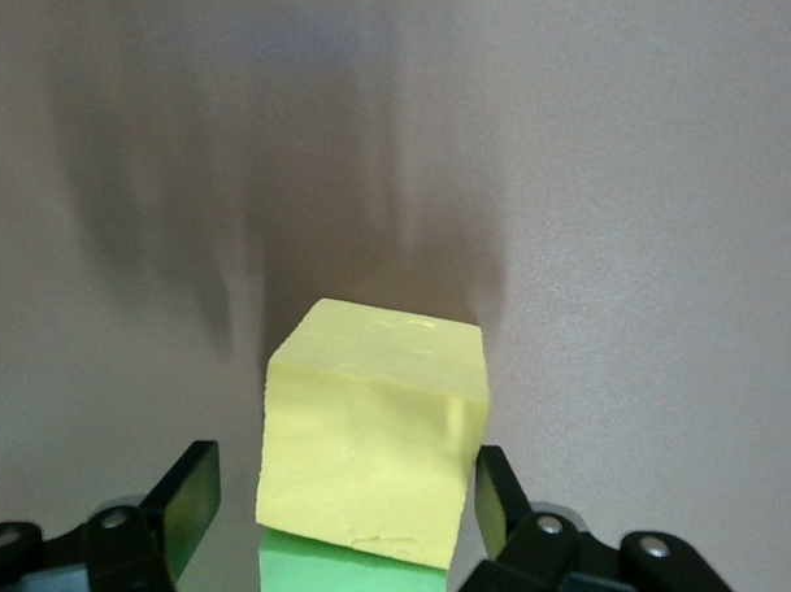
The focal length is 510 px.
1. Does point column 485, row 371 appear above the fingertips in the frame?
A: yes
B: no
A
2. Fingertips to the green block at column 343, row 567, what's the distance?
2.7 cm.
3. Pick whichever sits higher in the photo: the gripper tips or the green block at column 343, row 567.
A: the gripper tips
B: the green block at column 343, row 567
A
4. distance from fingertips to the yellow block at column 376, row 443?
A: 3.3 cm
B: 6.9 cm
A
